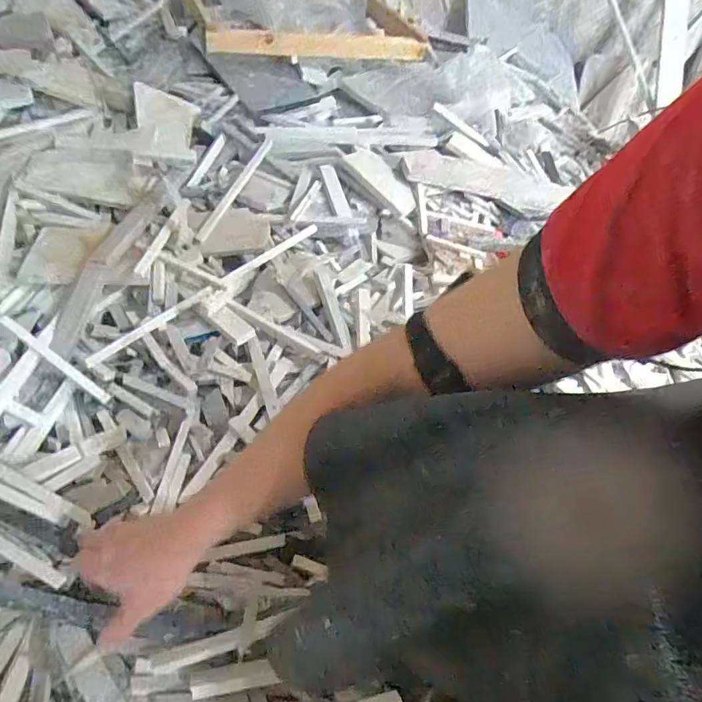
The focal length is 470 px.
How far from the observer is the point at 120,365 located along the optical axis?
65.3cm

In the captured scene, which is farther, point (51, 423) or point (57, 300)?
point (57, 300)

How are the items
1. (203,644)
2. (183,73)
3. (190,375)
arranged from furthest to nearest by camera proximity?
(183,73) > (190,375) > (203,644)

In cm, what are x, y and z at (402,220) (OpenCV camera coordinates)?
(9.7, -25.2, 97.0)

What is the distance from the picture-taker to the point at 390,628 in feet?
1.52

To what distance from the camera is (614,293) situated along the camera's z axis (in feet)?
0.77

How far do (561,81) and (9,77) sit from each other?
1.75 m

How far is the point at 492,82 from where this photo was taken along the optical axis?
1412mm

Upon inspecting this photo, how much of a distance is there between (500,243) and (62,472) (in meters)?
0.86

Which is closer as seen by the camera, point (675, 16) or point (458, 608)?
point (458, 608)

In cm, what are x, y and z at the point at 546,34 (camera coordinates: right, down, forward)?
(71.0, -115.7, 193.8)

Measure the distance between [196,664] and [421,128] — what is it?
1.15 metres

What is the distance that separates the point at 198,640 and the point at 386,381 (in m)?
0.34

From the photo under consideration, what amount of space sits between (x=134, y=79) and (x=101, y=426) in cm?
74.7

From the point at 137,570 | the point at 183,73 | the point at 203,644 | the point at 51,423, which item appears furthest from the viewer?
the point at 183,73

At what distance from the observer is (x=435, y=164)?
3.621 ft

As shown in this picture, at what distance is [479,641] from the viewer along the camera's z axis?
460 millimetres

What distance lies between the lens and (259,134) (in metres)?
1.04

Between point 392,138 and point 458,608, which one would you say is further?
point 392,138

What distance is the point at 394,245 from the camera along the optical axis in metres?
0.95

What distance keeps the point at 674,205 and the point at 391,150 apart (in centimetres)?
100.1

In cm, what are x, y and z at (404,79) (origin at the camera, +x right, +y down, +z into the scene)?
(12.4, -66.3, 125.4)

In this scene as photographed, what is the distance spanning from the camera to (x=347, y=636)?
460mm
